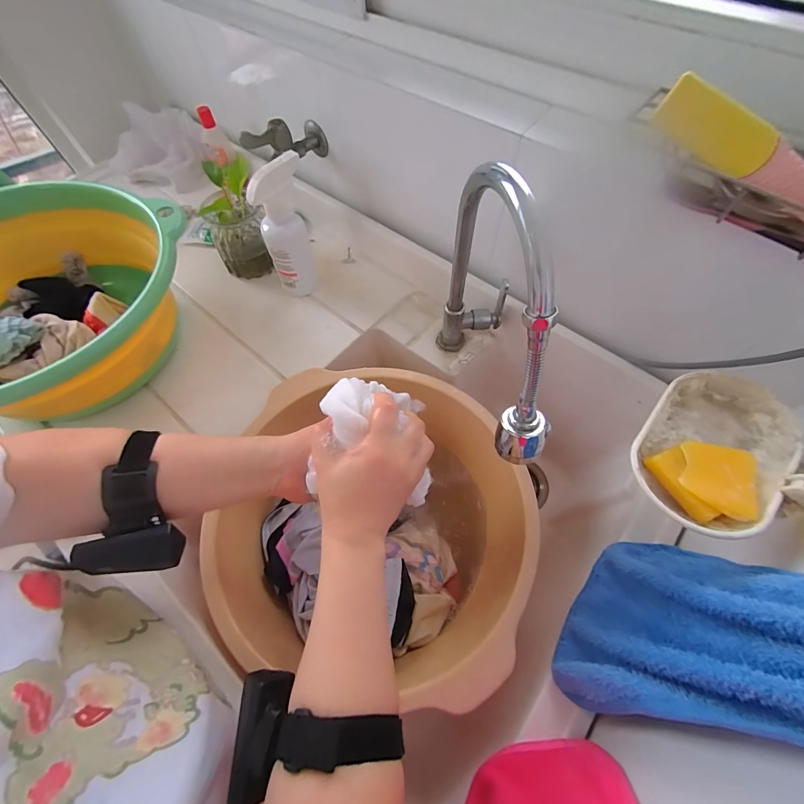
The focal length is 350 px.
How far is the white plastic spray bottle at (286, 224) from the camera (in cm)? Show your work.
Edges: (276, 157), (296, 296)
True size ≈ 20.6 cm
Size in pixels = sqrt((296 - 276)^2 + (296 - 157)^2) = 140 px
Distance from the camera = focal length * true size / size in pixels = 350 * 20.6 / 140 = 51.5 cm
